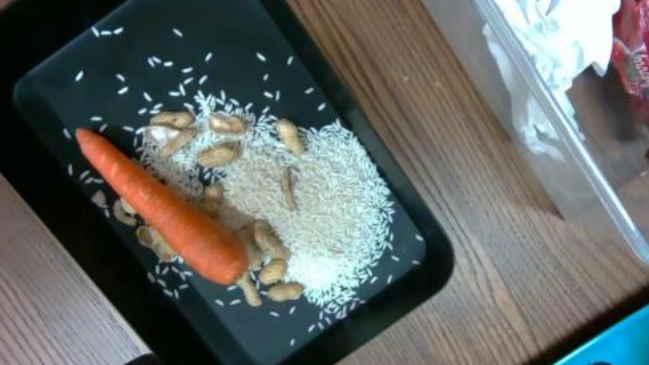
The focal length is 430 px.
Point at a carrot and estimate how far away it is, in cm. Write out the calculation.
Pixel: (208, 245)
Opposite edges: (85, 157), (241, 272)
Span in the image = sqrt((241 - 85)^2 + (272 - 157)^2) = 194 px
Real span: about 12.2 cm
Distance = focal length * real span / span in the image = 430 * 12.2 / 194 = 27.0 cm
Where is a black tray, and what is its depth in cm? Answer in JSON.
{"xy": [213, 363], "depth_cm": 30.2}
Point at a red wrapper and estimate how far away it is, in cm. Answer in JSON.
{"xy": [645, 56], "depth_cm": 25.3}
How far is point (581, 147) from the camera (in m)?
0.207
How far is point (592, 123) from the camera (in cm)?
30.3
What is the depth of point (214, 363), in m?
0.302
